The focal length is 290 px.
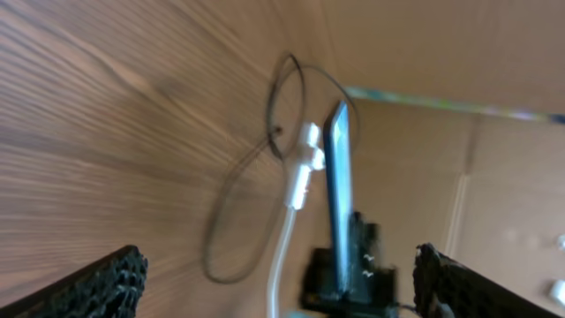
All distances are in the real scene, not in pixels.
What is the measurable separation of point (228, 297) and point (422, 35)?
0.705m

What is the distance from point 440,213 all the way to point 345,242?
85.6 cm

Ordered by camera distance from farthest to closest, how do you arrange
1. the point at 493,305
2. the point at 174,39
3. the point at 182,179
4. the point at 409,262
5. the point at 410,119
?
1. the point at 410,119
2. the point at 409,262
3. the point at 182,179
4. the point at 174,39
5. the point at 493,305

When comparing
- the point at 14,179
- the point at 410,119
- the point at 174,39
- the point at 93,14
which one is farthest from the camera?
the point at 410,119

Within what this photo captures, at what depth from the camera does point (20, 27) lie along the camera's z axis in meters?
0.169

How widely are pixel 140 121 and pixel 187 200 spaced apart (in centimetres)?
12.2

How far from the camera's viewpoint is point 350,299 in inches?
10.82

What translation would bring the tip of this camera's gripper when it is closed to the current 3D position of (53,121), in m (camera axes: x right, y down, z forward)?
(-0.156, -0.060, 0.099)

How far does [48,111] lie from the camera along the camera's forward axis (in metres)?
0.190

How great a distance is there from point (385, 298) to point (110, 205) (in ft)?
0.876

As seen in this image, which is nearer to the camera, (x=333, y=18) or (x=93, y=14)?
(x=93, y=14)

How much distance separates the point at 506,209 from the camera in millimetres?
901

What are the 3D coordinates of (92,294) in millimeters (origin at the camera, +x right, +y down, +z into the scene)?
(-48, 34, 71)

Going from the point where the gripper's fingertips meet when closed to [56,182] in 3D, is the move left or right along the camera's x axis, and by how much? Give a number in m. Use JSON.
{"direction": "left", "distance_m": 0.162}

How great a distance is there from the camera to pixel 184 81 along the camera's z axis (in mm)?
299

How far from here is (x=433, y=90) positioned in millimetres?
902

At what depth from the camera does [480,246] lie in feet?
2.965

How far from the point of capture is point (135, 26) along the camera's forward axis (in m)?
0.236

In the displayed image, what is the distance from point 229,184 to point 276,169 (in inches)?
6.95

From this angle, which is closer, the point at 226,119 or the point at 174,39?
the point at 174,39

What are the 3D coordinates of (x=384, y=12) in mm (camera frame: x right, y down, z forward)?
(223, -325, 630)

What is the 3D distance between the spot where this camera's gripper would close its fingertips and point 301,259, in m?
0.913

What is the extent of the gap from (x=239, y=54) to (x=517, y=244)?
101.0 cm

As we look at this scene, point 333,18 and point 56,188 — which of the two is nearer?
point 56,188

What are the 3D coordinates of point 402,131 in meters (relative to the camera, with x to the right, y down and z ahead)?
(0.430, -0.103, 1.038)

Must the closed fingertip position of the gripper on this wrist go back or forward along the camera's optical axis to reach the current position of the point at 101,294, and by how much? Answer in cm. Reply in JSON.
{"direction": "back", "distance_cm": 2.1}

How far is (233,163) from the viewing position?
42.7cm
